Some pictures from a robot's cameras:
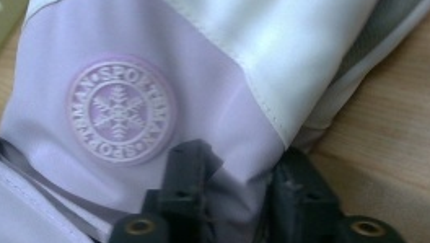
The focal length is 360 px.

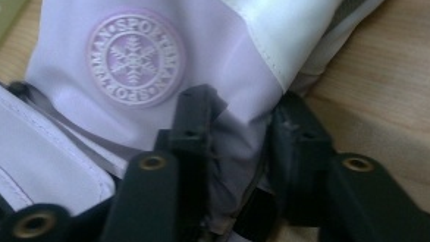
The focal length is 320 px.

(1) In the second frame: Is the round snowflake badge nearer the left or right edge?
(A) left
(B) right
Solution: (A)
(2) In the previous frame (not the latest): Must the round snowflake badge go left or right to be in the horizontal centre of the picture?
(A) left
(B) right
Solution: (B)
